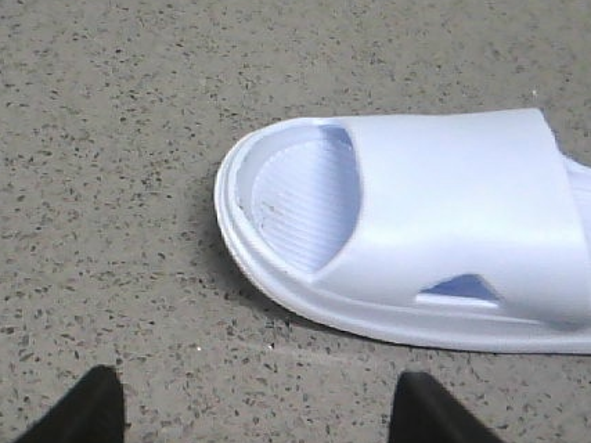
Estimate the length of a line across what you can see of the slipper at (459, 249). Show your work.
Physical span ≈ 9.0 cm
Endpoints: (457, 348), (464, 114)
Span in the image = √((464 − 457)² + (348 − 114)²) = 234 px
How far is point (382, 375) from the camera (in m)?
0.249
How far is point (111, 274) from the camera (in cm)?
24.4
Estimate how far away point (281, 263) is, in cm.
22.9
